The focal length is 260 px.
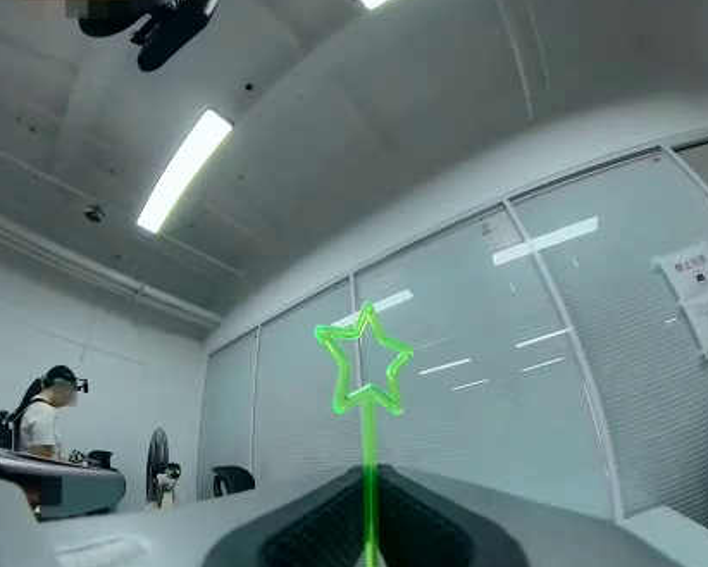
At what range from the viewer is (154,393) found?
7.615 feet

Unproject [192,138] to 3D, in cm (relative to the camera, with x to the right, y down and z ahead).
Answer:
(-100.8, -93.9, 146.5)

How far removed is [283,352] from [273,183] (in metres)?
1.720

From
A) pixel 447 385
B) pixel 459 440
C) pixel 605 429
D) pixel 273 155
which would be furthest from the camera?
pixel 273 155

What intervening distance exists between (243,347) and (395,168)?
2.168m

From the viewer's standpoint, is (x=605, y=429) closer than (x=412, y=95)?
Yes

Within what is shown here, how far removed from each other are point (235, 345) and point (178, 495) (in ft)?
5.681

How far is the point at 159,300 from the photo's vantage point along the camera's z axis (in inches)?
98.88

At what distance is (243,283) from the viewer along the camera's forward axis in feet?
9.885

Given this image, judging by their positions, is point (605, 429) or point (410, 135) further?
point (410, 135)

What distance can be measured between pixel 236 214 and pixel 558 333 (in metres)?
3.119

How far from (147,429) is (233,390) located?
1.122 meters

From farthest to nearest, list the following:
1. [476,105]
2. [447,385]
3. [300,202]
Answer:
[300,202] > [476,105] > [447,385]

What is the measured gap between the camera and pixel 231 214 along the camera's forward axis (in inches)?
113.47

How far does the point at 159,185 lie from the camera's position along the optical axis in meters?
1.652

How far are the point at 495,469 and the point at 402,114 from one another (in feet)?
8.678

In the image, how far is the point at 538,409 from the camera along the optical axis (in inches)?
32.59

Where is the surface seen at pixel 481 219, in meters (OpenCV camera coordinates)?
(0.740, -0.396, 1.450)

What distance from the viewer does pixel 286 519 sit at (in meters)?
0.058

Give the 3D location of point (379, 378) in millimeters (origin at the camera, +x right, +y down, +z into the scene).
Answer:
(142, 525, 1376)

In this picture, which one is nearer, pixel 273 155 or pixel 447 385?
pixel 447 385

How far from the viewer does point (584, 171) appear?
3.827 feet

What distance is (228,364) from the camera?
2.513m
